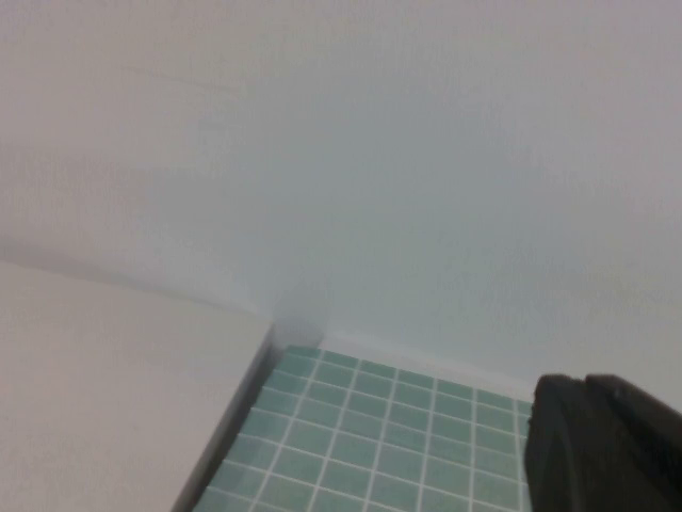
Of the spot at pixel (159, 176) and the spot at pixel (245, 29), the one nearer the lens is the spot at pixel (245, 29).
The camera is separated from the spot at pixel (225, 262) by 77 centimeters.
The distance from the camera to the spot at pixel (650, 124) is 58 centimeters.
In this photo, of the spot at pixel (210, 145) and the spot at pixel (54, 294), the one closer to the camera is the spot at pixel (210, 145).
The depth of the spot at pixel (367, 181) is 67 centimeters.
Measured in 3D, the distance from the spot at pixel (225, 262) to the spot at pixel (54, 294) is 23 centimeters.
